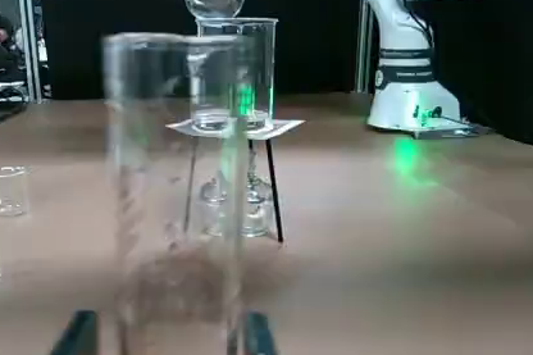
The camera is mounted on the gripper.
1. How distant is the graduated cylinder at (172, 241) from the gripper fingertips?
about 50 millimetres
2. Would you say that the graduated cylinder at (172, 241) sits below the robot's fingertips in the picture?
no
